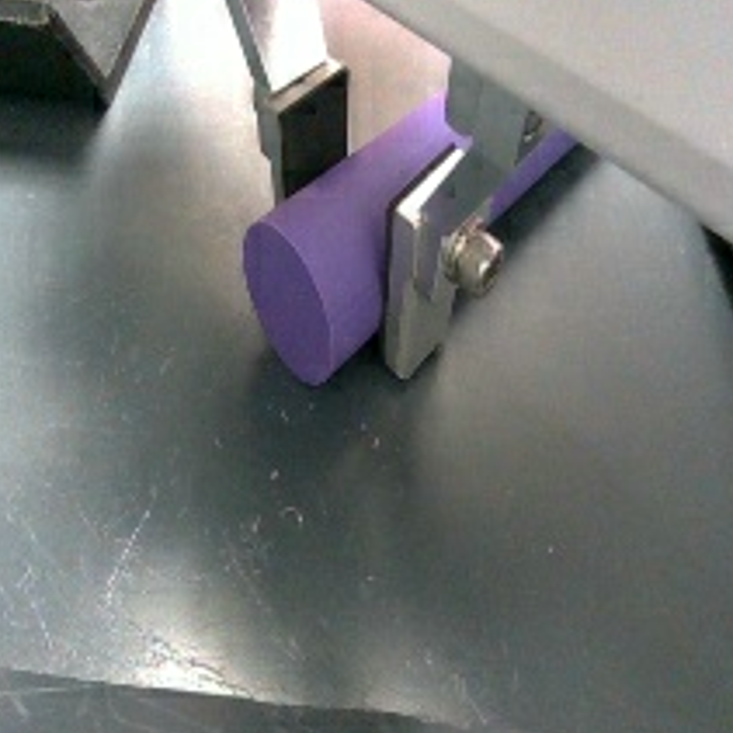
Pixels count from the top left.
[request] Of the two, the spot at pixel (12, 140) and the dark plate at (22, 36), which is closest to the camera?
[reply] The dark plate at (22, 36).
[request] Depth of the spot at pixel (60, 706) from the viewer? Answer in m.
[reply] Approx. 0.082 m.
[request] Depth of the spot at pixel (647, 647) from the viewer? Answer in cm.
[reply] Approx. 11.5 cm.
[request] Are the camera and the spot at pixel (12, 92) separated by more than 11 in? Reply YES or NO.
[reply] NO.
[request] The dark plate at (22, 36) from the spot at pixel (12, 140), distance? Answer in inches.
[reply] Approx. 1.4 in.
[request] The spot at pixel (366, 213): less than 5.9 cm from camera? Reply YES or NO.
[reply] NO.
